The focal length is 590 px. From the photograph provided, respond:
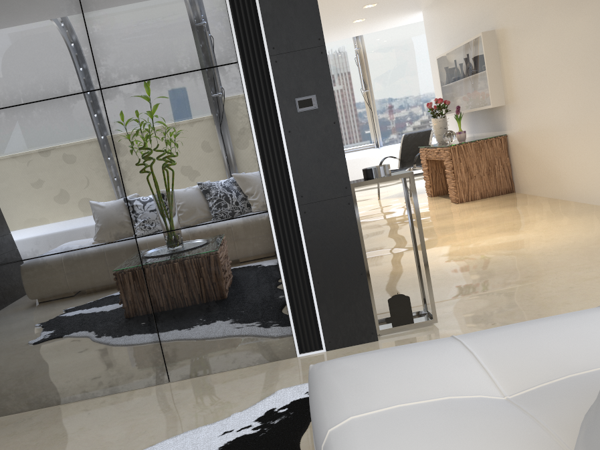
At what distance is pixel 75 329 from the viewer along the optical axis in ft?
10.3

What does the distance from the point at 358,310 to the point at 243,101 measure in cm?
126

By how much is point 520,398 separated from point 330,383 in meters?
0.49

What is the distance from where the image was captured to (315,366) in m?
1.80

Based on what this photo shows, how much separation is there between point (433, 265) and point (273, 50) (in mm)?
2369

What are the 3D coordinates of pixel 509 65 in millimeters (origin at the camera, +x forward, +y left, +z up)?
(7170, -2493, 1896)

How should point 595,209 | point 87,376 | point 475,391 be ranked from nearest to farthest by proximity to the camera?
1. point 475,391
2. point 87,376
3. point 595,209

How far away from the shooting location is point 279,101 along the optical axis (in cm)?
305

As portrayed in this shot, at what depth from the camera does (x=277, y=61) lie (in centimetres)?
303

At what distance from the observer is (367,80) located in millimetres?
12350

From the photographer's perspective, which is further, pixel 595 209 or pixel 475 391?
pixel 595 209

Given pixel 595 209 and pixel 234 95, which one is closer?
pixel 234 95

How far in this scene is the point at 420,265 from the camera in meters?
3.26

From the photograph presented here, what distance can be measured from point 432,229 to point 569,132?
5.50 feet

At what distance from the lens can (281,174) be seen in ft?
10.2

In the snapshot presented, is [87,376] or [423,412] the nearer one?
[423,412]

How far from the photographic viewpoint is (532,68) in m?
6.62

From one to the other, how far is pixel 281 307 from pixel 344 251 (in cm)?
46

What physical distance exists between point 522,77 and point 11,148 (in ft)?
18.9

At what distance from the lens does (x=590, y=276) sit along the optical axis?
12.1 feet

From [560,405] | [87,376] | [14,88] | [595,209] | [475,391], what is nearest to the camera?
[560,405]

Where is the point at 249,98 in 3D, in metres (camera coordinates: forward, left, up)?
(3.05, 0.26, 0.65)

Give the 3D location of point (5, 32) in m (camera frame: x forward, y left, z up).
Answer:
(2.93, 1.46, 0.96)
